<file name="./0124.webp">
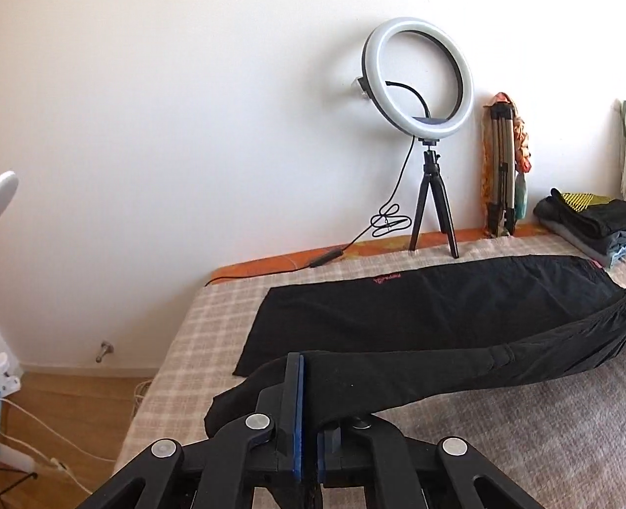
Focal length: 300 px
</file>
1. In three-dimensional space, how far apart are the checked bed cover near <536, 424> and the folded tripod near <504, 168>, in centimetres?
About 52.6 cm.
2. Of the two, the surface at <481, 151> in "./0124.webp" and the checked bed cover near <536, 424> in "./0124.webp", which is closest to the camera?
The checked bed cover near <536, 424> in "./0124.webp".
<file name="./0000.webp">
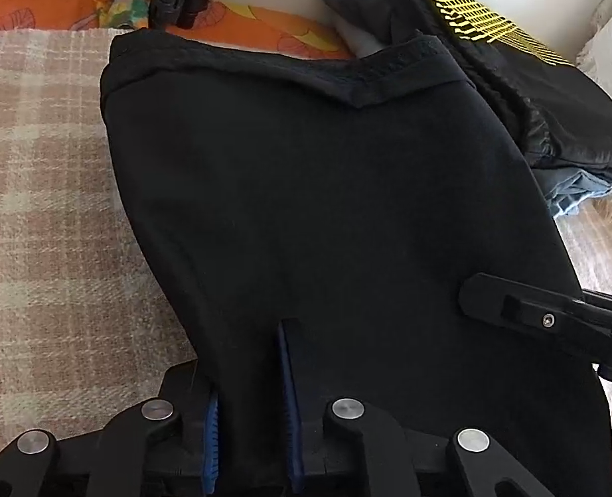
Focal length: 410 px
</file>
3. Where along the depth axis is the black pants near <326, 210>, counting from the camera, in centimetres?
About 14.4 cm.
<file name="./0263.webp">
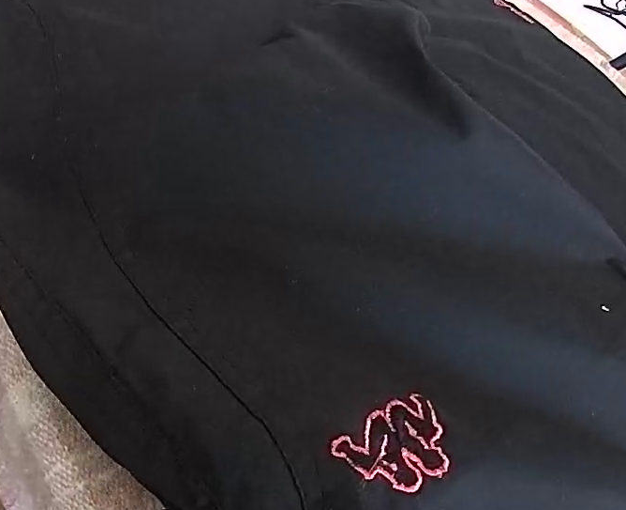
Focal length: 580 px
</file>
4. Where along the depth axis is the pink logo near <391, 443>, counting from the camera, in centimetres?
About 13.4 cm.
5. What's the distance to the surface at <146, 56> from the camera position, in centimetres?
About 22.9 cm.
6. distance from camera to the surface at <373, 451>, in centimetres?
About 13.1 cm.
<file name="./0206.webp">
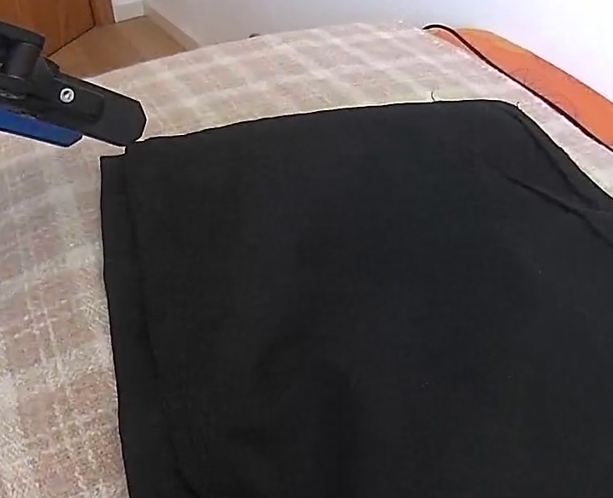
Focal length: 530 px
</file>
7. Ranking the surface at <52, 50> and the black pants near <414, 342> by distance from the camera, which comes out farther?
The surface at <52, 50>.
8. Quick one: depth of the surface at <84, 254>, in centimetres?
About 18.0 cm.
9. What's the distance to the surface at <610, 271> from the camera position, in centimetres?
About 18.2 cm.
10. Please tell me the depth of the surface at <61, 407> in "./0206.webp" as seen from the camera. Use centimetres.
About 13.3 cm.
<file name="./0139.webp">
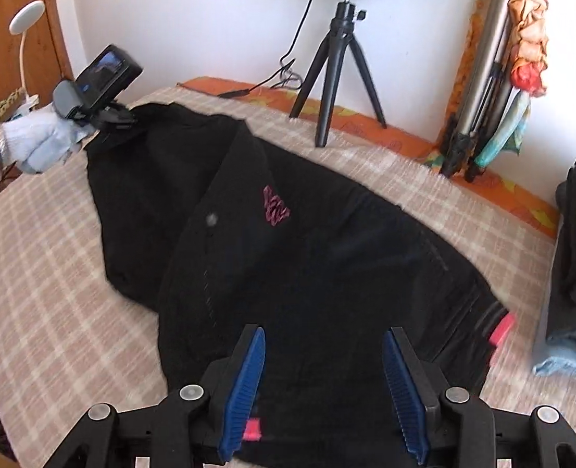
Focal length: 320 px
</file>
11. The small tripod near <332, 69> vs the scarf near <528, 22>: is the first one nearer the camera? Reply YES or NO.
NO.
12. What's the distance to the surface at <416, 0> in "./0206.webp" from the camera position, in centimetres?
About 51.7 cm.
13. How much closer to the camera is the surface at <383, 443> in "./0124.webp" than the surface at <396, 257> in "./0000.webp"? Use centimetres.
8.6 cm.
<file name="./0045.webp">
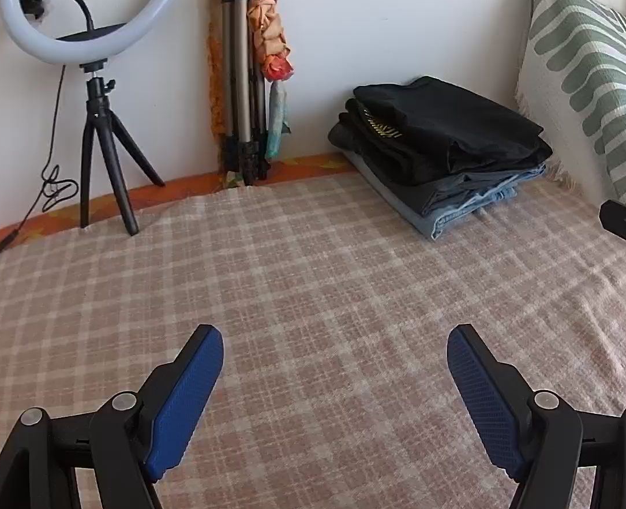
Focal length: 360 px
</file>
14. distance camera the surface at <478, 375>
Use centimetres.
About 8.4 cm.
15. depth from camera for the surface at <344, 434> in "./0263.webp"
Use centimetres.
About 13.1 cm.
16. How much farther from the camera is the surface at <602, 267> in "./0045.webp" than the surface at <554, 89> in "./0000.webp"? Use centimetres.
8.2 cm.
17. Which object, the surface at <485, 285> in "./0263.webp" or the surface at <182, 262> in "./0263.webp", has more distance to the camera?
The surface at <485, 285> in "./0263.webp".
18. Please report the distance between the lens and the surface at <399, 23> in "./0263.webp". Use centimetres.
About 24.2 cm.
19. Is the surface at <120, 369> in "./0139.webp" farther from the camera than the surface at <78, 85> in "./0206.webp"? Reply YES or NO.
YES.
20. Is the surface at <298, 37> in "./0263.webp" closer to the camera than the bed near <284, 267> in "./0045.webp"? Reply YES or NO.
YES.
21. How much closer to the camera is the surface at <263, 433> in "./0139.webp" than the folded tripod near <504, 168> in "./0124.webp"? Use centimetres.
37.2 cm.
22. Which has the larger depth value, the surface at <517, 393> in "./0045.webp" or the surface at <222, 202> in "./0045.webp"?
The surface at <222, 202> in "./0045.webp".
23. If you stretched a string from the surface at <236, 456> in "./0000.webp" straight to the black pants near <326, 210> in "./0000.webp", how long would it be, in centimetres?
About 8.7 cm.
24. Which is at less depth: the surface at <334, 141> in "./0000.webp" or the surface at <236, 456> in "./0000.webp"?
The surface at <236, 456> in "./0000.webp".
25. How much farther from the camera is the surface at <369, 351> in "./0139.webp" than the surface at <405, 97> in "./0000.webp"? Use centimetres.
6.2 cm.
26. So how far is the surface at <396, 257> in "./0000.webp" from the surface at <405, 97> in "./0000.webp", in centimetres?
About 6.8 cm.
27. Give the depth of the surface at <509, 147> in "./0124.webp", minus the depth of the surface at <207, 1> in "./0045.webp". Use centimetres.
13.8 cm.
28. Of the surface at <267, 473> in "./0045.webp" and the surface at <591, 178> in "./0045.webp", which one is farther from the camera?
The surface at <591, 178> in "./0045.webp".
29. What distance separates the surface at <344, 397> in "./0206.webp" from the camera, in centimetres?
About 13.5 cm.
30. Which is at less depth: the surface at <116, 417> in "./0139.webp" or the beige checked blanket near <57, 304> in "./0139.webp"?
The surface at <116, 417> in "./0139.webp".
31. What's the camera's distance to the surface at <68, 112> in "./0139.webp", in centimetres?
About 32.5 cm.
